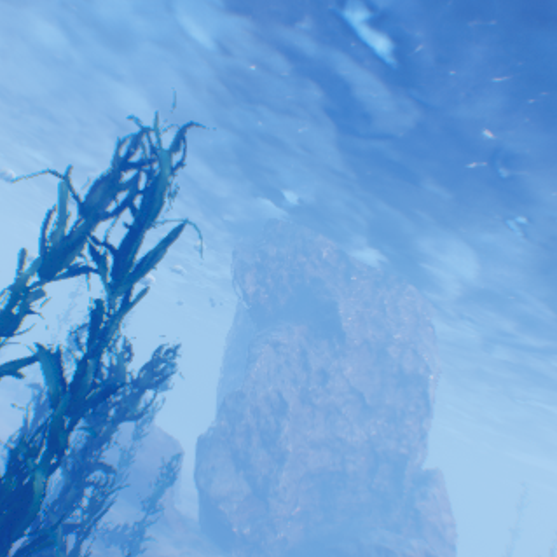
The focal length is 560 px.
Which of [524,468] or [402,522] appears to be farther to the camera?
[524,468]

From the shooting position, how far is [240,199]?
79.6 ft

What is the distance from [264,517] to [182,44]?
1575 cm

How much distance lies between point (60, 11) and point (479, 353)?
24.6 metres

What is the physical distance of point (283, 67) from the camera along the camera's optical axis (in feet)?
47.1

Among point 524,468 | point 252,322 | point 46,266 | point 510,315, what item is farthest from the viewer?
point 524,468

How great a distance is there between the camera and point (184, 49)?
1557 cm

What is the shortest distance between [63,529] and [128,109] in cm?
1572

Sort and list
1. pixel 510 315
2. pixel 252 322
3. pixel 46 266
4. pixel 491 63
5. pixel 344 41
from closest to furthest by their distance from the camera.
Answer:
pixel 46 266
pixel 491 63
pixel 344 41
pixel 510 315
pixel 252 322

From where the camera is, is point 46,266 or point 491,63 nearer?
point 46,266

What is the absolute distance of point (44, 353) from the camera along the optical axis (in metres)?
6.96

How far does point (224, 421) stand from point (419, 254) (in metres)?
9.61

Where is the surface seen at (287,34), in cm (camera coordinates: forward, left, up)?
(1314, -19, 557)

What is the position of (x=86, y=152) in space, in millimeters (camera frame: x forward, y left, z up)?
(27481, 9402, 6057)

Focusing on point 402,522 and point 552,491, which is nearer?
point 402,522

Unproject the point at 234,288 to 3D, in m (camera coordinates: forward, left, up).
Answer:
(23.65, 1.86, -0.51)

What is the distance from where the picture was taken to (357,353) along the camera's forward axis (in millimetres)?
22680

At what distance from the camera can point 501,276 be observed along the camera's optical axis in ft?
65.6

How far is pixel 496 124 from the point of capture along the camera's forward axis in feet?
42.2

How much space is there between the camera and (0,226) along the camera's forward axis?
6807 centimetres

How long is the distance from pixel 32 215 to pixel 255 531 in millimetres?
41060

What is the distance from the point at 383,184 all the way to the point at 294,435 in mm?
9642

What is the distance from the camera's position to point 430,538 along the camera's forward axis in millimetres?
21793
